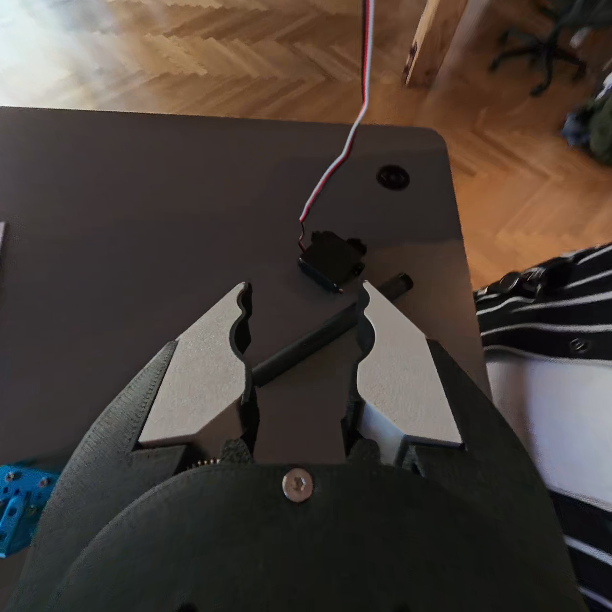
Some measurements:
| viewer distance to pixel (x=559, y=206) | 158.5 centimetres |
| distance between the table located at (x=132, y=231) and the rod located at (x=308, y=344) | 19.9 centimetres |
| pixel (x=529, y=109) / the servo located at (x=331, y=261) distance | 268.5 centimetres |
